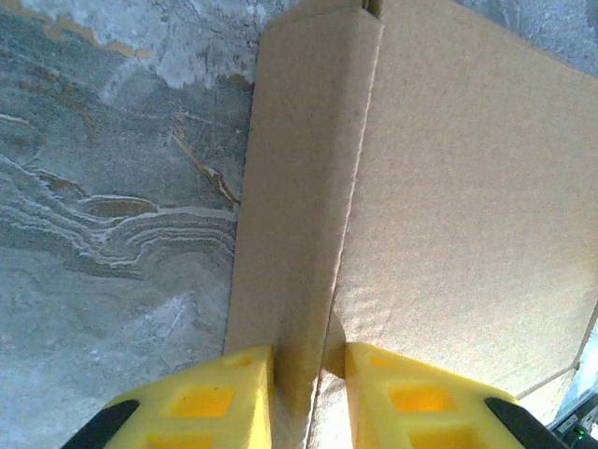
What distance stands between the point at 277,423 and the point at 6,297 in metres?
0.07

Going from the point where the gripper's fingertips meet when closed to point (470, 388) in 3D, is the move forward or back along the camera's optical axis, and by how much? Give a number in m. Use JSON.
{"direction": "back", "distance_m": 0.027}

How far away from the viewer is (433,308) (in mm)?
118

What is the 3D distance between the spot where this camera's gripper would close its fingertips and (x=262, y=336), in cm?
1.5

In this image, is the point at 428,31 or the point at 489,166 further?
the point at 489,166

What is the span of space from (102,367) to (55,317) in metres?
0.02

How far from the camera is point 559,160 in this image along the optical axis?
0.470ft

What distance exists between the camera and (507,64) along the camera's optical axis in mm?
104

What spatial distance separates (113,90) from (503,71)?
10.3cm

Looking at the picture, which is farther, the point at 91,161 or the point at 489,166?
the point at 489,166

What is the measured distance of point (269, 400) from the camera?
0.08 m

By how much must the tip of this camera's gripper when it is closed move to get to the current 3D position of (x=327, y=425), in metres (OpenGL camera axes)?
(0.005, -0.018, -0.004)

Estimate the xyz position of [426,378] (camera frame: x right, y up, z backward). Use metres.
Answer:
(0.024, -0.029, -0.070)

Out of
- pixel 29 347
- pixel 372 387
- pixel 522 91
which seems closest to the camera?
pixel 372 387

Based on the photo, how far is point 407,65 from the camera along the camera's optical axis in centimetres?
8.1

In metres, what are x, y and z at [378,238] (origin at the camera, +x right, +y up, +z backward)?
(0.019, -0.003, -0.091)

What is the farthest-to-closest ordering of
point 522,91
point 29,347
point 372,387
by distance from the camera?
point 522,91
point 29,347
point 372,387

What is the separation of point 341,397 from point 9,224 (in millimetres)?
90

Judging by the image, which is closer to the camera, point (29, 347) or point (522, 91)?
point (29, 347)

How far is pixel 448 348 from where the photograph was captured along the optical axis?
0.13 m

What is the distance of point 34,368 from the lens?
0.295 ft

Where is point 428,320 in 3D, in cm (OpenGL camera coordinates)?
(4.0, -3.1, -11.8)

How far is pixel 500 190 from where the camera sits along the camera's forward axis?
12.2cm

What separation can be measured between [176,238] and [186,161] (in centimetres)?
2.1

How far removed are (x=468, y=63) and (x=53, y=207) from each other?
0.348 ft

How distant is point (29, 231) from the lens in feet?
0.27

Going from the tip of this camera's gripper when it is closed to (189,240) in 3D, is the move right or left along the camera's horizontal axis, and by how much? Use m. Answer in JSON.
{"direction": "left", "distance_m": 0.033}
